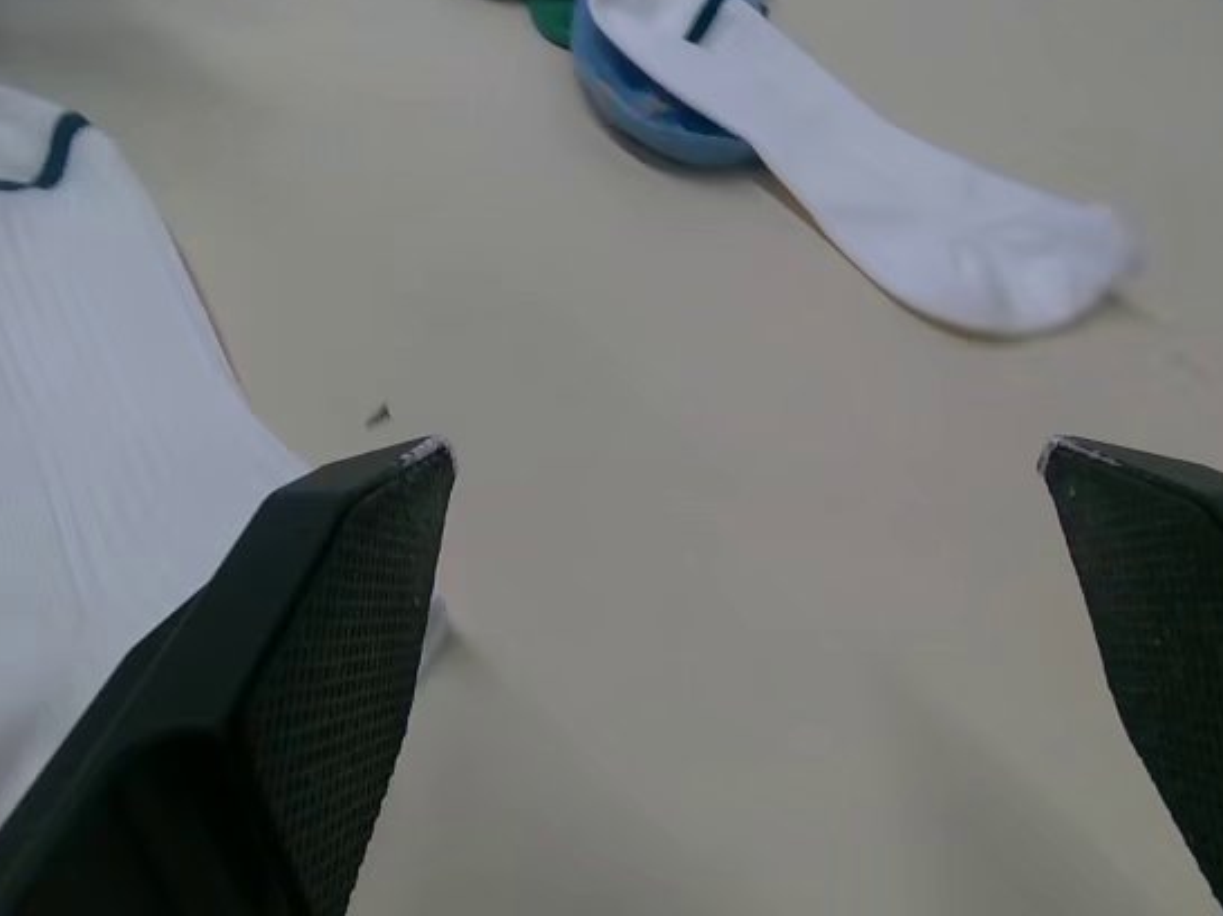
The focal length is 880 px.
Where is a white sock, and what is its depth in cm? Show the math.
Location: (962, 242)
Edge pixels: (596, 21), (1091, 305)
Size in pixels = √((1091 - 596)² + (305 - 21)²) = 571 px
True size ≈ 21.2 cm
Distance = focal length · true size / size in pixels = 880 · 21.2 / 571 = 32.7 cm
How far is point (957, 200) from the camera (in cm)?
31.8
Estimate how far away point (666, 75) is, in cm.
32.9
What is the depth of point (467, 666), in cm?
17.7
